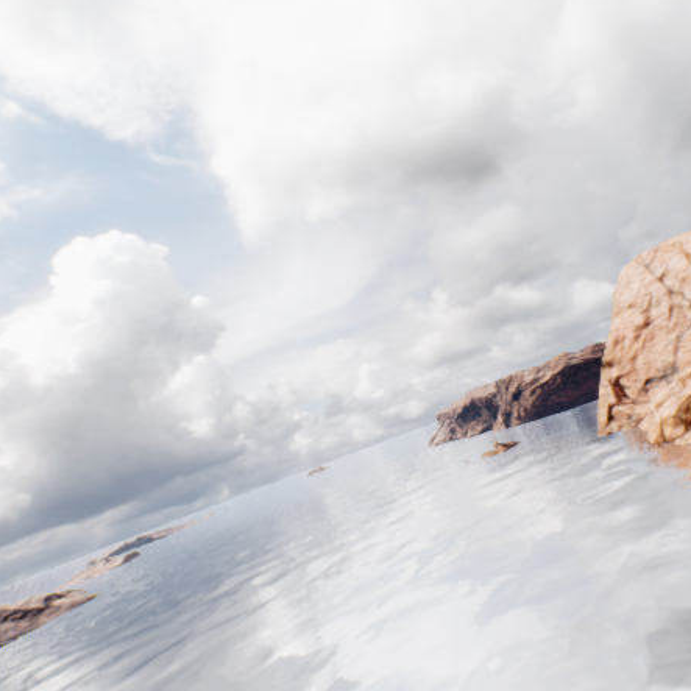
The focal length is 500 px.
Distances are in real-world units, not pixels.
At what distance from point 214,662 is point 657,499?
42.0 metres

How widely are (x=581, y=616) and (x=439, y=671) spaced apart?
890cm

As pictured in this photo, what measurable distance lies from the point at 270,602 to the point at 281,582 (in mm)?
7989

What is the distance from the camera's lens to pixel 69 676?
205 feet

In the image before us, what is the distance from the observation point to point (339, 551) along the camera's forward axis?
72357 mm

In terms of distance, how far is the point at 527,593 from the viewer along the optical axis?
34.6 metres

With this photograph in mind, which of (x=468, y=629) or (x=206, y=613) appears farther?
(x=206, y=613)

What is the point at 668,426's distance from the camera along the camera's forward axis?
59788 mm

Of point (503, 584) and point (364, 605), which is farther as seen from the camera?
point (364, 605)

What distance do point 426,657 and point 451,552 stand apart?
20103 mm

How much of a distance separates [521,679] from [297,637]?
24.6 meters

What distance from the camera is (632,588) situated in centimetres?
2952

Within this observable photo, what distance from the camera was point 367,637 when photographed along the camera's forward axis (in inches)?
1519

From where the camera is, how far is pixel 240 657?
45.4m

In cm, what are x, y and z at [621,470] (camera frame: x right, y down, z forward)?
(3232, 1449, 5601)

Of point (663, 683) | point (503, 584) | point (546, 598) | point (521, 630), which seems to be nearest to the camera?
point (663, 683)

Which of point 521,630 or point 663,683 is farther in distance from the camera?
point 521,630

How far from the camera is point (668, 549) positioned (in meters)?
32.4

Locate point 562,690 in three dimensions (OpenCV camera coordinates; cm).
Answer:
(1032, 1619, 2324)

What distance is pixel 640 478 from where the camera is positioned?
5029 cm

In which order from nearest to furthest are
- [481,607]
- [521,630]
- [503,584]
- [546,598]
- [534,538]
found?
[521,630], [546,598], [481,607], [503,584], [534,538]

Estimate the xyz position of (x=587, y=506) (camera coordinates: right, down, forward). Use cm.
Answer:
(2417, 1590, 4814)

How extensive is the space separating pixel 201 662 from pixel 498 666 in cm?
3217
